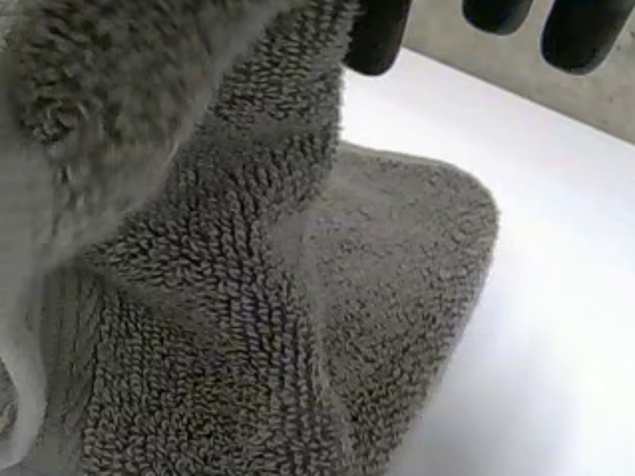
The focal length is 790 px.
please estimate depth for point (570, 433)
A. 0.498 m
B. 0.337 m
=> B
Distance from camera to point (560, 220) minus distance to point (620, 335): what is it?
A. 0.170 m
B. 0.078 m
C. 0.115 m
D. 0.252 m
=> B
Please tell me whether point (508, 192) or point (484, 361) is farther from the camera.
A. point (484, 361)
B. point (508, 192)
=> B
How far back from the lens is point (632, 259)?
A. 0.453 m
B. 0.910 m
=> A
